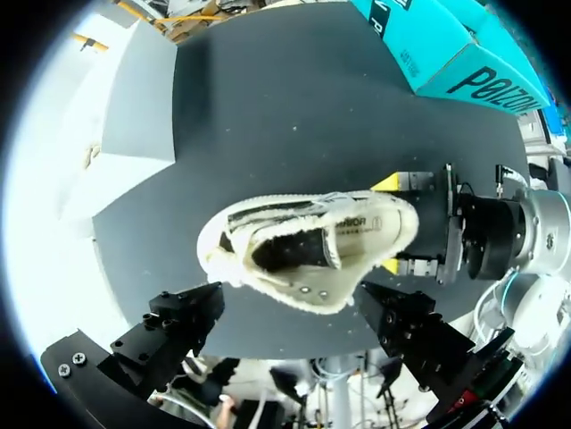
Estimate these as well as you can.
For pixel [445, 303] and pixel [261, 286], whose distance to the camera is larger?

pixel [445, 303]

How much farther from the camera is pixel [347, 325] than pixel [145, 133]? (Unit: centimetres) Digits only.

8.0

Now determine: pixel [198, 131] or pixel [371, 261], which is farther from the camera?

pixel [198, 131]

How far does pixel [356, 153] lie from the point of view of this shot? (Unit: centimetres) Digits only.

21.8

